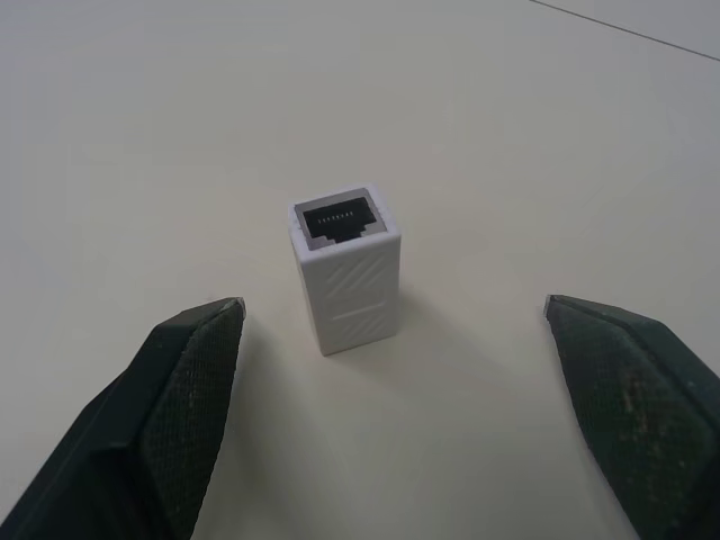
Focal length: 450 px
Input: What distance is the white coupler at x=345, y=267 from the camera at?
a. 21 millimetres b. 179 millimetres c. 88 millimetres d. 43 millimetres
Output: c
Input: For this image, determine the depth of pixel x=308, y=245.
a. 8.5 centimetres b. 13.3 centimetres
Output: a
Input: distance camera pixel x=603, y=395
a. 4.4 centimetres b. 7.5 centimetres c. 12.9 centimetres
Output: b
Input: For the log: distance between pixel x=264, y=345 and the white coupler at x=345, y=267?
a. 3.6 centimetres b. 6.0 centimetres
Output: a
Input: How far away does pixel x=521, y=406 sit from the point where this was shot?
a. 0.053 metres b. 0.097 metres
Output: b
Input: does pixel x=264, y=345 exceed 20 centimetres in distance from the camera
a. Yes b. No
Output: b
